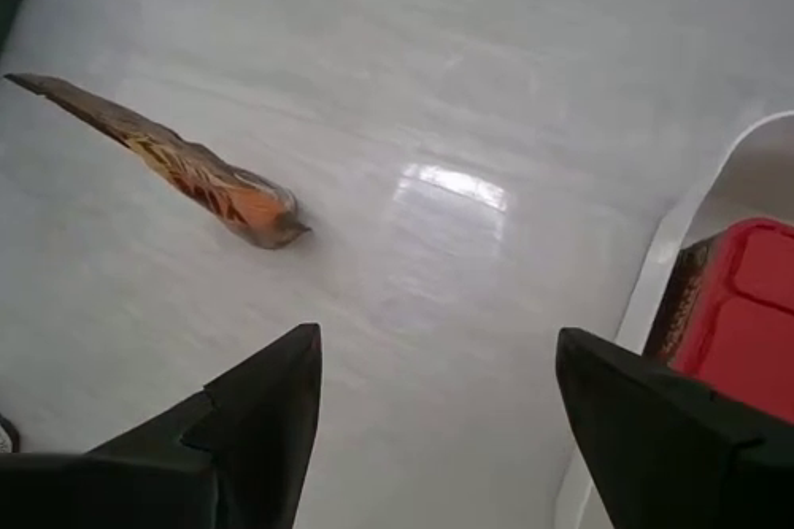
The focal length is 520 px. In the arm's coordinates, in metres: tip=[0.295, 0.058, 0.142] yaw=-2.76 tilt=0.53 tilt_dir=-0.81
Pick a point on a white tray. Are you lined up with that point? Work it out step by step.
White tray: pixel (778, 173)
Spot straight below the gripper: (478, 334)
Offset right in the picture ≈ 0.120 m
Offset up in the picture ≈ 0.064 m
Picture right, in the arm's axes = (cos(yaw), sin(yaw)) = (cos(-2.76), sin(-2.76)) = (-0.928, -0.372)
Picture up, in the arm's axes = (-sin(yaw), cos(yaw)) = (0.372, -0.928)
Move = offset right * picture right + offset up * picture up = 0.120 * (-0.928, -0.372) + 0.064 * (0.372, -0.928) = (-0.088, -0.104) m
New position = tip + move = (0.295, 0.058) + (-0.088, -0.104) = (0.207, -0.046) m
Distance to move = sqrt((-0.088)^2 + (-0.104)^2) = 0.136 m
Lined up (within 0.02 m)? 0.136 >= 0.02, so no
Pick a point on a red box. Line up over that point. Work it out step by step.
Red box: pixel (777, 302)
Spot straight below the gripper: (478, 334)
Offset right in the picture ≈ 0.094 m
Offset up in the picture ≈ 0.012 m
Picture right, in the arm's axes = (cos(yaw), sin(yaw)) = (cos(-2.76), sin(-2.76)) = (-0.928, -0.372)
Picture up, in the arm's axes = (-sin(yaw), cos(yaw)) = (0.372, -0.928)
Move = offset right * picture right + offset up * picture up = 0.094 * (-0.928, -0.372) + 0.012 * (0.372, -0.928) = (-0.083, -0.046) m
New position = tip + move = (0.295, 0.058) + (-0.083, -0.046) = (0.212, 0.012) m
Distance to move = sqrt((-0.083)^2 + (-0.046)^2) = 0.095 m
Lined up to begin with (within 0.02 m)? 0.095 >= 0.02, so no
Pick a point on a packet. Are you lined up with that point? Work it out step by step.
Packet: pixel (197, 177)
Spot straight below the gripper: (478, 334)
Offset right in the picture ≈ -0.106 m
Offset up in the picture ≈ 0.063 m
Picture right, in the arm's axes = (cos(yaw), sin(yaw)) = (cos(-2.76), sin(-2.76)) = (-0.928, -0.372)
Picture up, in the arm's axes = (-sin(yaw), cos(yaw)) = (0.372, -0.928)
Move = offset right * picture right + offset up * picture up = -0.106 * (-0.928, -0.372) + 0.063 * (0.372, -0.928) = (0.122, -0.019) m
New position = tip + move = (0.295, 0.058) + (0.122, -0.019) = (0.417, 0.039) m
Distance to move = sqrt(0.122^2 + (-0.019)^2) = 0.123 m
Lined up (within 0.02 m)? 0.123 >= 0.02, so no
